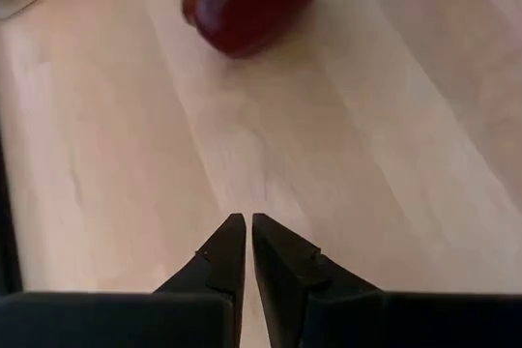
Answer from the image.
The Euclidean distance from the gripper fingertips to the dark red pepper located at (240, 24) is 5 in.
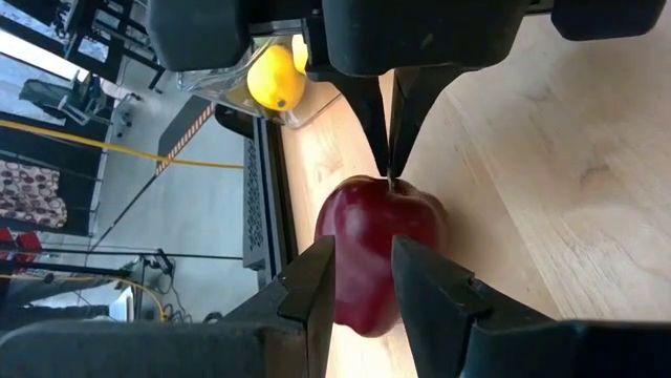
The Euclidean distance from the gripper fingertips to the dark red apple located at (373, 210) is 2 in.
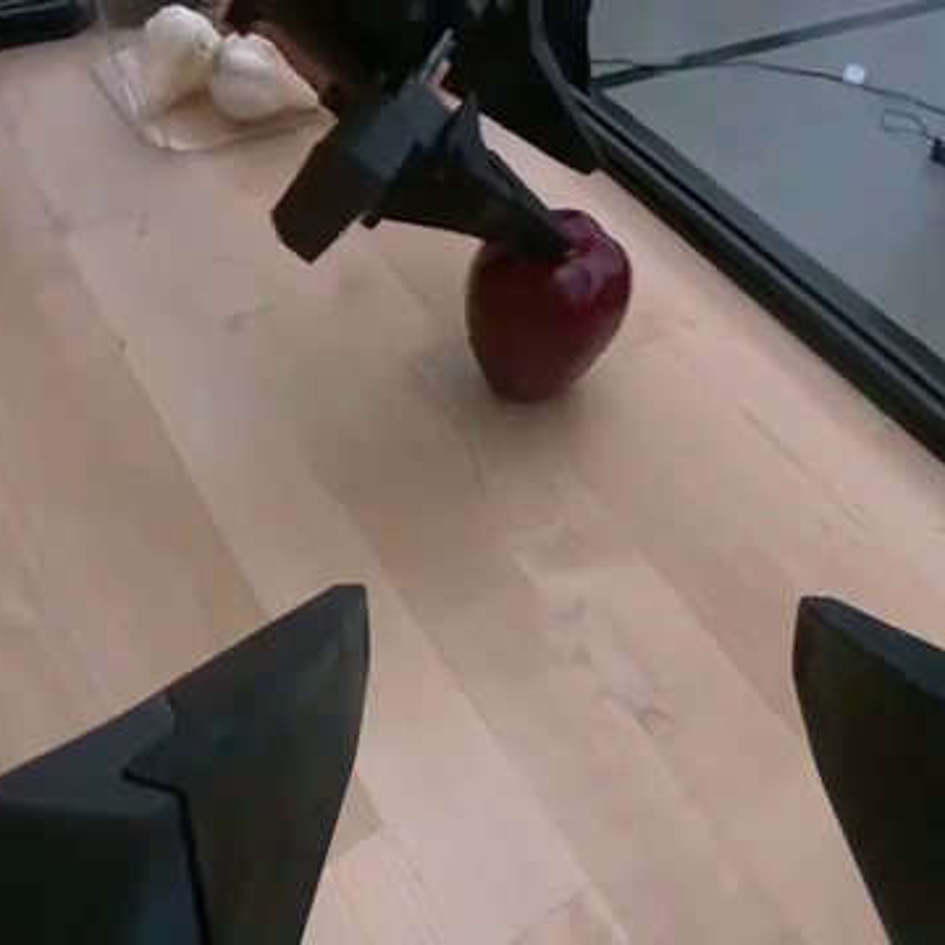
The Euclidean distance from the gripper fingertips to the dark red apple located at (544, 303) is 10 in.
